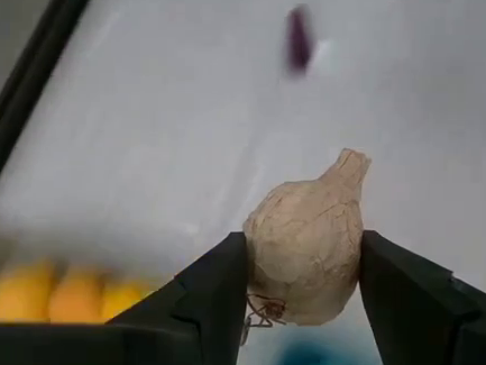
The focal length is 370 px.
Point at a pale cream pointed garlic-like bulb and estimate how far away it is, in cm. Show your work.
Location: (304, 225)
Opposite edges: (243, 228), (360, 240)
Apparent size = √((360 − 243)² + (240 − 228)²) = 118 px
Physical size ≈ 3.4 cm
Distance = focal length × physical size ÷ apparent size = 370 × 3.4 ÷ 118 = 10.7 cm
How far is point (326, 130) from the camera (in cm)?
32.7
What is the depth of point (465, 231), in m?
0.310
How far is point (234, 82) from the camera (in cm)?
33.6
